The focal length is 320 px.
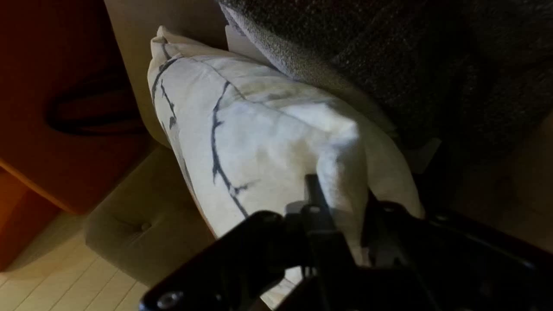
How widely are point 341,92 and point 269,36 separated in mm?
72

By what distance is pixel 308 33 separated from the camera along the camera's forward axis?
0.751 feet

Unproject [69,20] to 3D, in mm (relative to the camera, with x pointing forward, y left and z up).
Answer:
(716, 471, 310)

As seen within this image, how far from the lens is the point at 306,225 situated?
0.381ft

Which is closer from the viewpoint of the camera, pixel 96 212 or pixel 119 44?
pixel 119 44

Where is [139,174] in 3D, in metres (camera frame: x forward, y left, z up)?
(0.763, 0.334, -0.040)

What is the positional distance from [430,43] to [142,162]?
72.6 cm

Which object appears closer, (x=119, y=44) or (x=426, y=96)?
(x=426, y=96)

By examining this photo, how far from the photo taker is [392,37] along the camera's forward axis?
233mm

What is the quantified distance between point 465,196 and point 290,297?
0.350m

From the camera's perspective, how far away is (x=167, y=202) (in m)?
0.730

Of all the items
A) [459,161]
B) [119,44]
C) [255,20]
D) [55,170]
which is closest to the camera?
[255,20]

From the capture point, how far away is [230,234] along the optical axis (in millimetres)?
110

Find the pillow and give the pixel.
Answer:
[259,138]

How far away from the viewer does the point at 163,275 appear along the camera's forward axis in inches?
25.48

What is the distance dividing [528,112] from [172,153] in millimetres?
724

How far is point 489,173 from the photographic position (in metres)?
0.327

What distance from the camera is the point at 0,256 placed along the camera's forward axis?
0.935m
